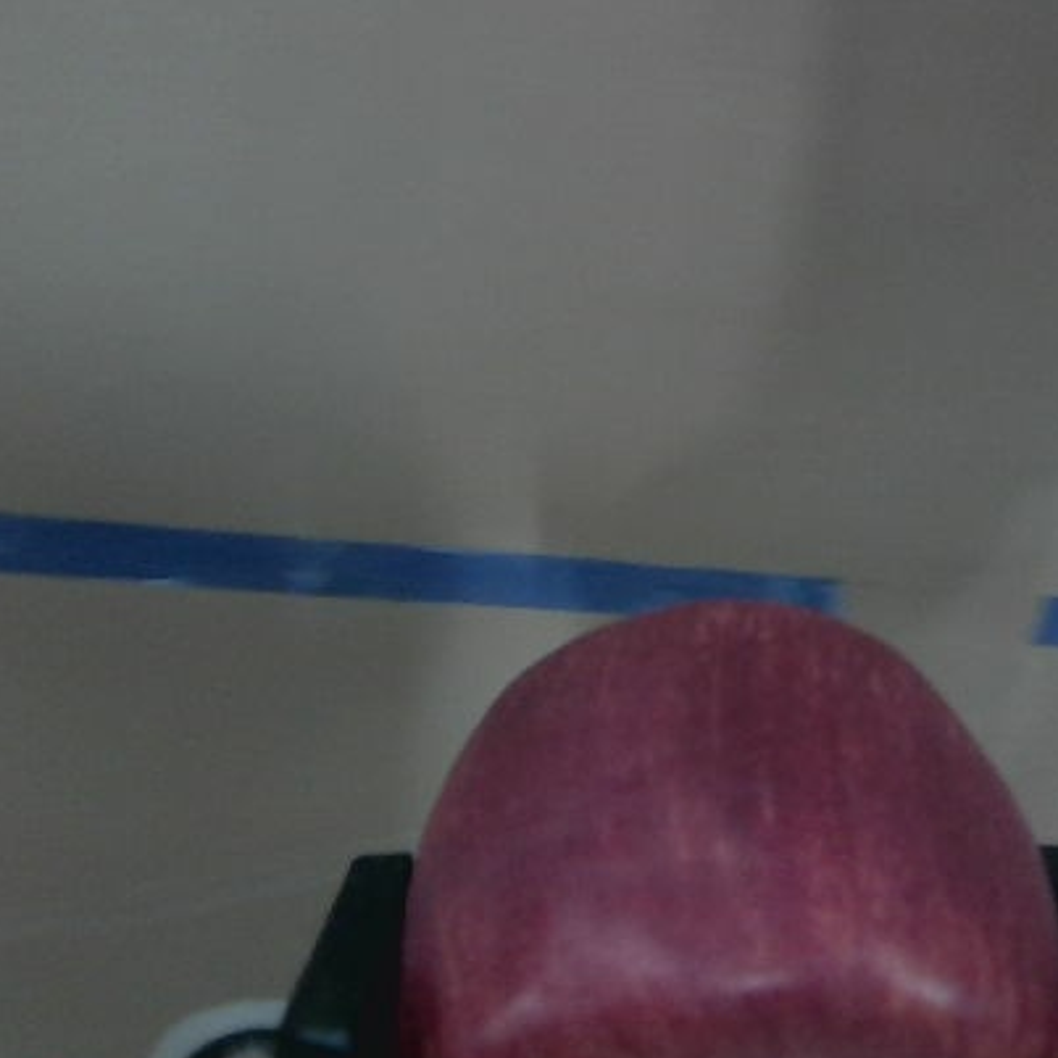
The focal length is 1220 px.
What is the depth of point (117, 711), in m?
0.204
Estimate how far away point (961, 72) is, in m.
0.199
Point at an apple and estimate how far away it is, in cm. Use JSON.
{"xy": [725, 856], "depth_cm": 13.7}
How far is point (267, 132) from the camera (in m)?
0.185
